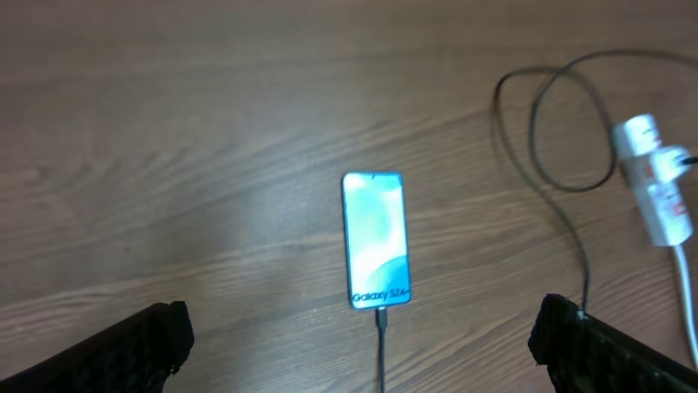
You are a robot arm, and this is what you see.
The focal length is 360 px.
> Would 'it's to the right of the phone' be a correct hint for locating the white adapter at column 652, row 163 in this photo?
yes
> Reading across the image the way English is read, which one comes later, the phone or the white adapter?
the white adapter
